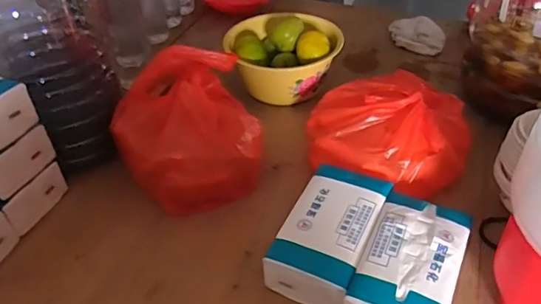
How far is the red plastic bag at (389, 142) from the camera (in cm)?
62.8
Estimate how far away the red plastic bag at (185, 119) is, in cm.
62.6
